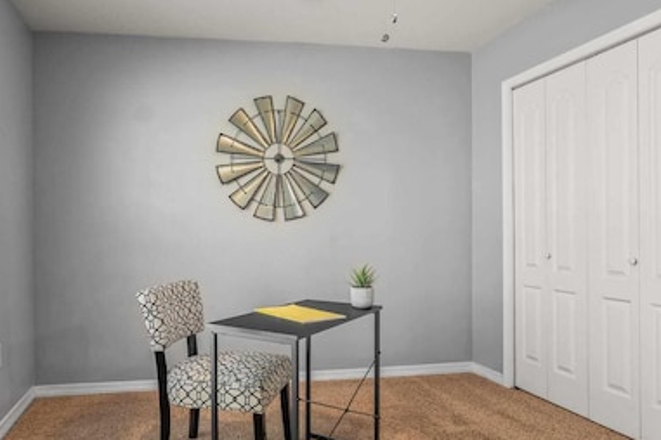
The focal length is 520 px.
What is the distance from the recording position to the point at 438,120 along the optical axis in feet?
13.9

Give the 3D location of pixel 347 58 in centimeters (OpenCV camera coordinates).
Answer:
(10, -121, 402)

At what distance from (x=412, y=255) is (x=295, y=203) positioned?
994 millimetres

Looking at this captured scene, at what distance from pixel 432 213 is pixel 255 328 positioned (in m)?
2.49

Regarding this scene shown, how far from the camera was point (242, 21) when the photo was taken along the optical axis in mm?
3423

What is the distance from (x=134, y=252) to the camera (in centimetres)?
350

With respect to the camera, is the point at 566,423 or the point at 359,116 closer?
the point at 566,423

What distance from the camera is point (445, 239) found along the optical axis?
4.23 meters

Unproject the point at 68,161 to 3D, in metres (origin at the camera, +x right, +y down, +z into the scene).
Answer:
(-1.80, -0.40, 3.37)

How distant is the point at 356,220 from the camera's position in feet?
13.1

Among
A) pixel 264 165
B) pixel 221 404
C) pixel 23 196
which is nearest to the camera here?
pixel 221 404

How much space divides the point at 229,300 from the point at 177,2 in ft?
6.54

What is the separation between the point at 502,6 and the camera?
3.49 meters

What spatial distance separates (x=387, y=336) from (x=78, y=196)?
247 cm

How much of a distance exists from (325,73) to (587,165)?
1.82 m

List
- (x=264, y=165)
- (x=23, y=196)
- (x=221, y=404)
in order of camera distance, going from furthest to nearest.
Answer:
(x=264, y=165), (x=23, y=196), (x=221, y=404)

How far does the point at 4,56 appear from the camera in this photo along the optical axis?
2724 millimetres

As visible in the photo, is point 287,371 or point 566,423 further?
point 566,423

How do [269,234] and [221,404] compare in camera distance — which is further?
[269,234]

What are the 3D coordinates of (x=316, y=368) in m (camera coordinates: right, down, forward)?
(-0.12, 1.10, 3.89)

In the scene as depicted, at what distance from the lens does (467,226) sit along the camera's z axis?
14.1ft

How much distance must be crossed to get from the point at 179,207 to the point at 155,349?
4.93 feet

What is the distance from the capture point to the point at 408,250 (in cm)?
414
